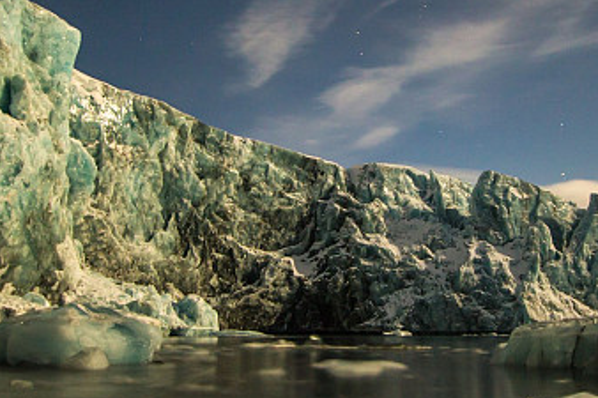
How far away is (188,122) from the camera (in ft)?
166

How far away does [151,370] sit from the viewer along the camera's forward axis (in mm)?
16741

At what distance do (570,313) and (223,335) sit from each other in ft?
94.9

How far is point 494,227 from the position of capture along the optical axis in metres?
59.7

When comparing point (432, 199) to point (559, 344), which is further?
point (432, 199)

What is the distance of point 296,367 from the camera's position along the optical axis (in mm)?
19274

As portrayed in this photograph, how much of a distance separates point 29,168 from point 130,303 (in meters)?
8.28

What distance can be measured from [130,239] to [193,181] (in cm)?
679

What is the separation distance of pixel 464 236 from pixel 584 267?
416 inches

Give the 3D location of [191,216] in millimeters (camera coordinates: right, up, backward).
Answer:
(-7327, -1189, -50170)

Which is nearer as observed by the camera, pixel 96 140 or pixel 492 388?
pixel 492 388

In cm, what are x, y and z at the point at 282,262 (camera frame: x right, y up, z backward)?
(-109, -488, -5441)

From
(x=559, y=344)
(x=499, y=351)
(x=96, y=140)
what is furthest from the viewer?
(x=96, y=140)

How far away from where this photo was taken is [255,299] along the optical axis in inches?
2072

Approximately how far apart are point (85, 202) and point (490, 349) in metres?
21.7

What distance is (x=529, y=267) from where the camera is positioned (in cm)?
5540

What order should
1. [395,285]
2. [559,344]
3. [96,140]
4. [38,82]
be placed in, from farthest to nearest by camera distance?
[395,285] > [96,140] > [38,82] > [559,344]

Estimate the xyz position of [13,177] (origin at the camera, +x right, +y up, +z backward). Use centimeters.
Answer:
(-1129, 90, -2928)

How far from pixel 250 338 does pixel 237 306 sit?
13.0 m

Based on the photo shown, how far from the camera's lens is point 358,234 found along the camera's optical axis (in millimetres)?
56264

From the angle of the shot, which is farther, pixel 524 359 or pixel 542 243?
pixel 542 243

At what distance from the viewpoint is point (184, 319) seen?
3983cm

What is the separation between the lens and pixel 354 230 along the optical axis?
56.3 metres
